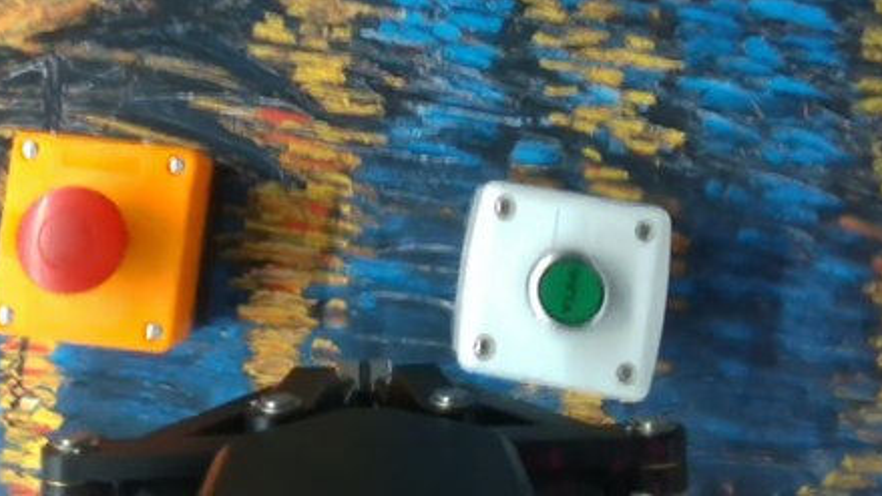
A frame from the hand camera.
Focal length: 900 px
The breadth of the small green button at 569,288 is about 2.3 cm.
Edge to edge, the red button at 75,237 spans 3.9 cm.
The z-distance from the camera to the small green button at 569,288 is 32.4 cm.
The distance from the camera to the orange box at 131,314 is 35.0 cm.
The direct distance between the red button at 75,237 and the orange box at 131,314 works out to 4.0 cm.
